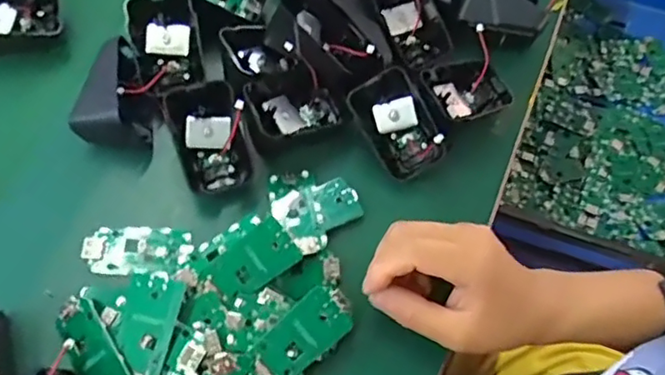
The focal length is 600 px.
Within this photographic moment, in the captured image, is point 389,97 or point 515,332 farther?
point 389,97

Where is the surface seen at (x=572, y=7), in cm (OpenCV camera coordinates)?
(35.3, -26.6, 86.9)

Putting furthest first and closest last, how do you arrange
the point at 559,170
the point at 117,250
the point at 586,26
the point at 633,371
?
the point at 586,26 → the point at 559,170 → the point at 117,250 → the point at 633,371

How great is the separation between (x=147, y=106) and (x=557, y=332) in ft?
0.99

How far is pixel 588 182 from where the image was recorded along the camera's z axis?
759 mm

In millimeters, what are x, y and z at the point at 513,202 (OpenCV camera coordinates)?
(223, 18, 727)

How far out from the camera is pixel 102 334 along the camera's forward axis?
1.118 feet

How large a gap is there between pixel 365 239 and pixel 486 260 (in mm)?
84

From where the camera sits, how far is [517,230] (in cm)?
69.5

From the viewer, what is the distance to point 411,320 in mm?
341

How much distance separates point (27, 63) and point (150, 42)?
10.2cm

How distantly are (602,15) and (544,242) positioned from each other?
15.76 inches

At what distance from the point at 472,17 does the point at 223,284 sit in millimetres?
259

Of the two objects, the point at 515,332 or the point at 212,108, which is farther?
the point at 212,108

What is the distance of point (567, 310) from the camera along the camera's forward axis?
35.7 cm

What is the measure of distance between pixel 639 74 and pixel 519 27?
1.688 ft

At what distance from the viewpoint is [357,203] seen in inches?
15.60

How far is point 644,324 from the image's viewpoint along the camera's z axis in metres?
0.36

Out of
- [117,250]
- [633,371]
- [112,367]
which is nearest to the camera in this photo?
[633,371]

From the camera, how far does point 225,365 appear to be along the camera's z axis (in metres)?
0.33

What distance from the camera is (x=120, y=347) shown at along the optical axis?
1.110 feet

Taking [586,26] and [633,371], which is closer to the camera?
[633,371]

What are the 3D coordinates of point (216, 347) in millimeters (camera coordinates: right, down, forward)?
(-66, 91, 343)
